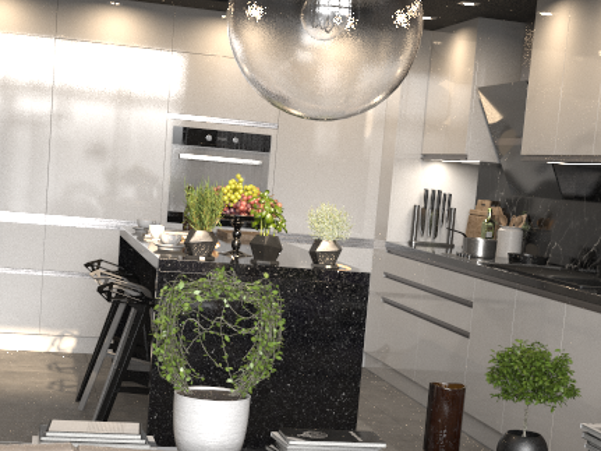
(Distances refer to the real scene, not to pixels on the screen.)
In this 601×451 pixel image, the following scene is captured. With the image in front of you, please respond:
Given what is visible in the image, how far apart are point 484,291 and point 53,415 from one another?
2.30 metres

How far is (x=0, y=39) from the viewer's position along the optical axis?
7.88 meters

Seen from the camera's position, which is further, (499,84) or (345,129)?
(345,129)

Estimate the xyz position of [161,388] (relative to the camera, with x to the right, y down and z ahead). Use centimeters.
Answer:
(-58, 68, 503)

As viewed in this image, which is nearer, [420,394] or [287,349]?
[287,349]

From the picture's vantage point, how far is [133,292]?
595 centimetres

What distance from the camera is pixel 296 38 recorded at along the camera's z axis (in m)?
1.41

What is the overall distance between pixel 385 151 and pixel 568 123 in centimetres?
251

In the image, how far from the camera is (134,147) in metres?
8.08

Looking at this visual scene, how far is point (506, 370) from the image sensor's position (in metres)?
3.60

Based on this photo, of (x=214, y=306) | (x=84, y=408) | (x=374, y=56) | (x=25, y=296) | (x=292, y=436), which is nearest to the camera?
(x=374, y=56)

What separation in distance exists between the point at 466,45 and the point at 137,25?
7.01 feet

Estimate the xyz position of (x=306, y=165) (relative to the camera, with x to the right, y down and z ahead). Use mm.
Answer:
(40, -396, 8334)

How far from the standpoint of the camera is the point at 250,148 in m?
8.24

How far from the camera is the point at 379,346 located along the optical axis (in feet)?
26.7

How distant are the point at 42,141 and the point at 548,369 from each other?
5.06 meters

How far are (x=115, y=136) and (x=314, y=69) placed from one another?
22.1 ft

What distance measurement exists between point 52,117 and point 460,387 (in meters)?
4.97

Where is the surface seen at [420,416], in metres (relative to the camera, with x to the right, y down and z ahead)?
(0.68, 1.09, 6.85)

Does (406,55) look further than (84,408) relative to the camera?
No

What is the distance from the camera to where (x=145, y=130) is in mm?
8095

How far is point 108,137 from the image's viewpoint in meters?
8.05

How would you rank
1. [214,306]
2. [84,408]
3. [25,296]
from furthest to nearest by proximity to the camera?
[25,296] → [84,408] → [214,306]
